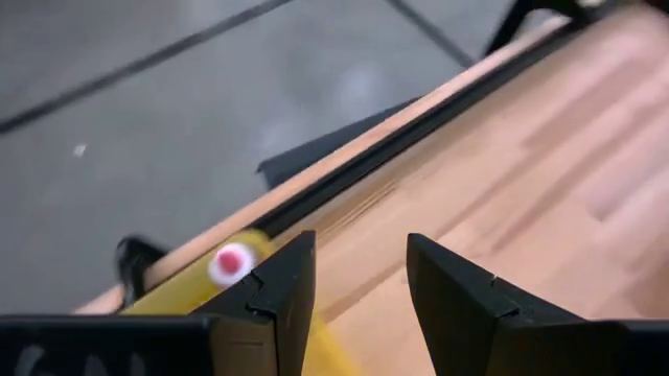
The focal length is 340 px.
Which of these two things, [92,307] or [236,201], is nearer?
[92,307]

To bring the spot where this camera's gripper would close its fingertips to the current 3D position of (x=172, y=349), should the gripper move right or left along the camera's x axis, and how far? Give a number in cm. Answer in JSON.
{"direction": "left", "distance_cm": 2.8}

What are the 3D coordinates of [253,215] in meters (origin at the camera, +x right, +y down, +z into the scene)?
(-0.082, 0.024, 0.333)

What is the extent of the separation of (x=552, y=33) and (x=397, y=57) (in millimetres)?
1203

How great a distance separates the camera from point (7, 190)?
4.300 feet

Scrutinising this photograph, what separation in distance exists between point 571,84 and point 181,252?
48.9cm

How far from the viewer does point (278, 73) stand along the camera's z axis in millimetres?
1535

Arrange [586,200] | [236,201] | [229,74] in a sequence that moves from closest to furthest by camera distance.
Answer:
[586,200] < [236,201] < [229,74]

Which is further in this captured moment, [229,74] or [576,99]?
[229,74]

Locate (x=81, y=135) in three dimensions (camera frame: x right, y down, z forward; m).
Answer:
(-1.078, -0.235, 1.409)

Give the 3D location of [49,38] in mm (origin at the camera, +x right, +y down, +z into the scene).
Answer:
(-1398, -744, 1629)

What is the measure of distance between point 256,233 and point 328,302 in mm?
94

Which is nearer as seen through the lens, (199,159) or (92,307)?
(92,307)

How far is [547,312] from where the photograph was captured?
0.200ft

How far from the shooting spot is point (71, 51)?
1595 millimetres

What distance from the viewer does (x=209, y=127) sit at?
142.1cm

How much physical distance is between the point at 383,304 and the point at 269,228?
128mm

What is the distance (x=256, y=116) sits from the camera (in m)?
1.441

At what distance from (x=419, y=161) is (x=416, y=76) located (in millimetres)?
1266

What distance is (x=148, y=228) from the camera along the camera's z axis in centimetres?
124.7

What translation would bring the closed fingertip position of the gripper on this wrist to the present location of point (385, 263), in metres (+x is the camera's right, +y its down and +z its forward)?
(0.036, 0.051, 0.215)

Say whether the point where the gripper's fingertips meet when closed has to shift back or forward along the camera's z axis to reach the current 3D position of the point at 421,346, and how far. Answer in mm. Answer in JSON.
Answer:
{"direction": "forward", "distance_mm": 185}

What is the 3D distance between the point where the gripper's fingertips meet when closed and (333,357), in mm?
220

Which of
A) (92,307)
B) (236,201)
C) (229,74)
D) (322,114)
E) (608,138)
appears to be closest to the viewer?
(92,307)

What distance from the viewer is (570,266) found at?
0.323 meters

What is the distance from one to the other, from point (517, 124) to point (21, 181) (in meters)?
1.736

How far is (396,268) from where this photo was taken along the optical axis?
0.322 meters
